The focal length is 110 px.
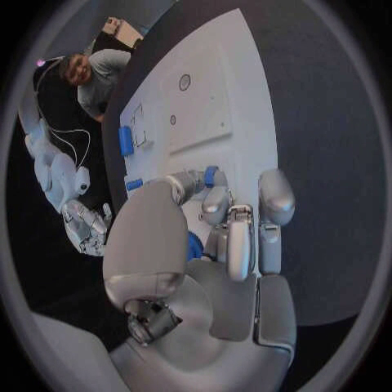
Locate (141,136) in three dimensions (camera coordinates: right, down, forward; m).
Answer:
(-0.110, -0.095, 0.197)

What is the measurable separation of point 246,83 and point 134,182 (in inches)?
9.86

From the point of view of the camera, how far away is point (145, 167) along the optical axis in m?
0.242

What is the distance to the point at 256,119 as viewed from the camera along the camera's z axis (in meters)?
0.108

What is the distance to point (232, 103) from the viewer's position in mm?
117

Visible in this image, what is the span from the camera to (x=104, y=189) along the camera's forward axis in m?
0.550

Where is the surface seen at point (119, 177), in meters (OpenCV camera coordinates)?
(-0.315, -0.060, 0.388)

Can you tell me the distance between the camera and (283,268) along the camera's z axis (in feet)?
0.423

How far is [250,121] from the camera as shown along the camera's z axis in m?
0.112

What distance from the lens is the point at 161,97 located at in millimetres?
169

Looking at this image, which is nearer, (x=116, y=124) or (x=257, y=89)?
(x=257, y=89)

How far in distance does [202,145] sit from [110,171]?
537 millimetres

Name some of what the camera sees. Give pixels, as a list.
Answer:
- small blue peg [211,174]

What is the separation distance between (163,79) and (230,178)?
187 mm

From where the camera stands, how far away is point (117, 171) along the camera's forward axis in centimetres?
38.2

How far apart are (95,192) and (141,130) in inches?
23.53

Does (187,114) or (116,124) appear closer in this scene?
(187,114)

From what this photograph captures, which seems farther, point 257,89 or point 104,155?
point 104,155
